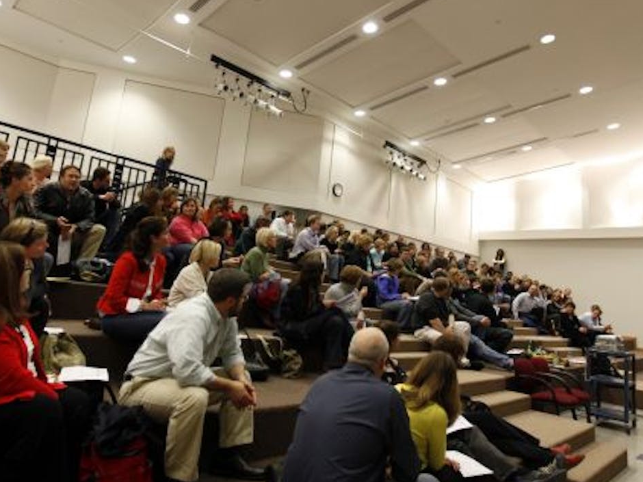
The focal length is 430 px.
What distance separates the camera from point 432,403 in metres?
2.34

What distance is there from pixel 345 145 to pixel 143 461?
10300 mm

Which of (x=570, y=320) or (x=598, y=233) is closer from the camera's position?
(x=570, y=320)

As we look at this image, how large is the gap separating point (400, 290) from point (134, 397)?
237 inches

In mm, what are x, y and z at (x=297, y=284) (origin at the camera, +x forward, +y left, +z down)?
(4044, 233, 405)

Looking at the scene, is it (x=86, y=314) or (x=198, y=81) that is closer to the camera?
(x=86, y=314)

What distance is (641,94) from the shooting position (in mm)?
9369

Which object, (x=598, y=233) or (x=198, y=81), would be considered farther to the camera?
(x=598, y=233)

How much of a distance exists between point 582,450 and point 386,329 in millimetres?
2647

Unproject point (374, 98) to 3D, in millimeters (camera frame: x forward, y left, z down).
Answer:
(9919, -1179, -3274)

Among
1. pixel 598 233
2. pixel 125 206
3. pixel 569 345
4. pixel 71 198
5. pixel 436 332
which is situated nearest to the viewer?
pixel 71 198

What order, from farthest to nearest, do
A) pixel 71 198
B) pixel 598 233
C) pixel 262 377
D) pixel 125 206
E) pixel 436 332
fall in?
pixel 598 233
pixel 125 206
pixel 436 332
pixel 71 198
pixel 262 377

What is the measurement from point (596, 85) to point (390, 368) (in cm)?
825

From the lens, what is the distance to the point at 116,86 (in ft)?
29.8

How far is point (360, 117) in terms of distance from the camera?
36.1ft

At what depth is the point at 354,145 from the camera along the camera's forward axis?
11752 mm

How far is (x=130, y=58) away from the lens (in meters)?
8.62

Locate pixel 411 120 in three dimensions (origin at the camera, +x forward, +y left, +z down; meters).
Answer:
(11.02, -2.23, -3.04)

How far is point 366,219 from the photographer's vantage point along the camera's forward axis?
39.4 feet

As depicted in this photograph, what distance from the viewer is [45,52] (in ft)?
27.9

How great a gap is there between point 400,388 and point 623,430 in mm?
4672

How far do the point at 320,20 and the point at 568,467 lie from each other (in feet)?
22.6

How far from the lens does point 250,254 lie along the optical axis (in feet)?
15.2
